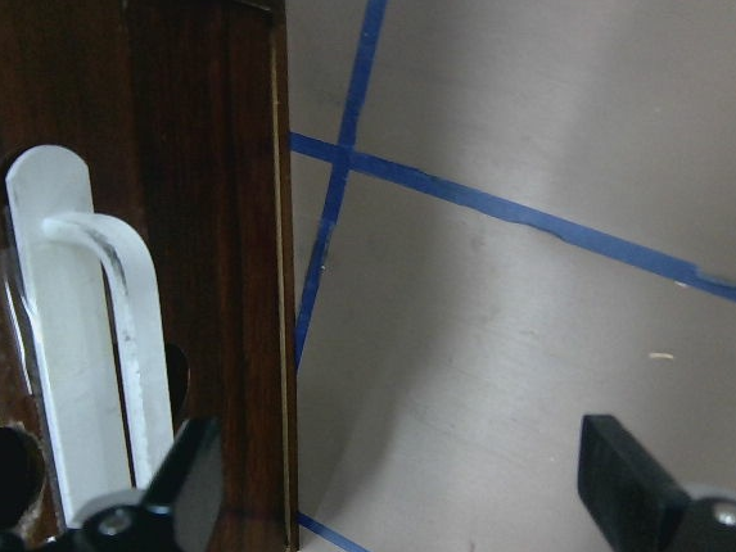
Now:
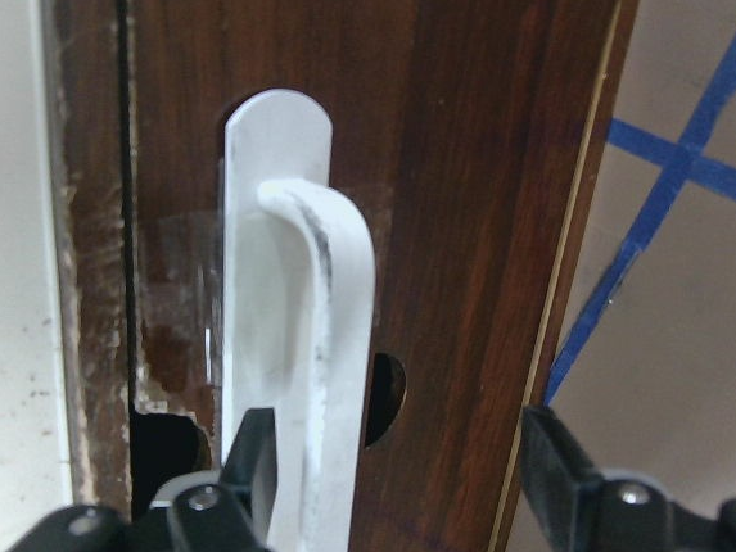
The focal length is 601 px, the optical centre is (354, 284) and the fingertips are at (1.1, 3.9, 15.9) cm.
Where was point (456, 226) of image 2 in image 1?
[198, 231]
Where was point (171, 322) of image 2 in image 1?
out of view
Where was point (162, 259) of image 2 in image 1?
out of view
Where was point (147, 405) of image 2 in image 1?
out of view
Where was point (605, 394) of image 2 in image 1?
[337, 338]
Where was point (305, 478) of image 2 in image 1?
[133, 439]
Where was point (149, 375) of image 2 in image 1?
out of view
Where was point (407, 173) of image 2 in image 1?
[151, 196]
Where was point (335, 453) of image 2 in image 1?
[154, 410]
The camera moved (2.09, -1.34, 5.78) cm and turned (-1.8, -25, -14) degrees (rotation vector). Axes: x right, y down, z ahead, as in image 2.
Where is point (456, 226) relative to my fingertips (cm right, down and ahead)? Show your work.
Match in image 1: (198, 231)
Lens distortion: small
Corrected for the turn = (198, 231) rotated by (1.8, 25, 14) degrees = (482, 209)
Parallax in x = 482 − 456 = 26 px
Pixels from centre = 482 − 354 = 128 px
Depth = (focal length × move right − pixels from centre × move ahead) ÷ parallax = (601 × 2.09 − 128 × 5.78) ÷ 26 = (1256.09 − 739.84) ÷ 26 = 516.25 ÷ 26 = 19.9 cm
Right of the camera = (x − centre x) × depth ÷ focal length = (456 − 354) × 19.9 ÷ 601 = 3.4 cm
Down from the camera = (y − centre y) × depth ÷ focal length = (226 − 284) × 19.9 ÷ 601 = -1.9 cm
Offset = (right, down, depth) − fingertips = (3.4, -1.9, 19.9) − (1.1, 3.9, 15.9) = (2.3, -5.8, 4.0) cm
Is that point where the fingertips would close? no
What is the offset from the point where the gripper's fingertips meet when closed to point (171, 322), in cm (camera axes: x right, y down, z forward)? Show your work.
Match in image 1: out of view, so can't triangulate
Depth by eye ≈ 14.8 cm
Right of the camera = (x − centre x) × depth ÷ focal length = (171 − 354) × 14.8 ÷ 601 = -4.5 cm
Down from the camera = (y − centre y) × depth ÷ focal length = (322 − 284) × 14.8 ÷ 601 = 0.9 cm
Offset = (right, down, depth) − fingertips = (-4.5, 0.9, 14.8) − (1.1, 3.9, 15.9) = (-5.6, -3.0, -1.1) cm
Is that point where the fingertips would close? no
